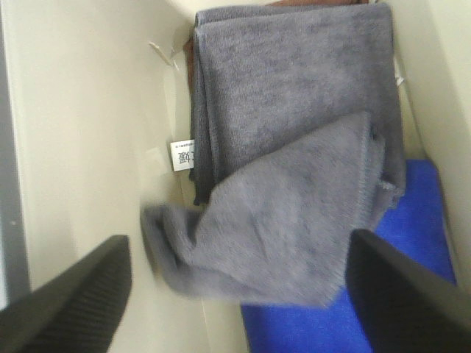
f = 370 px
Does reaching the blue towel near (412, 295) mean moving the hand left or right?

right

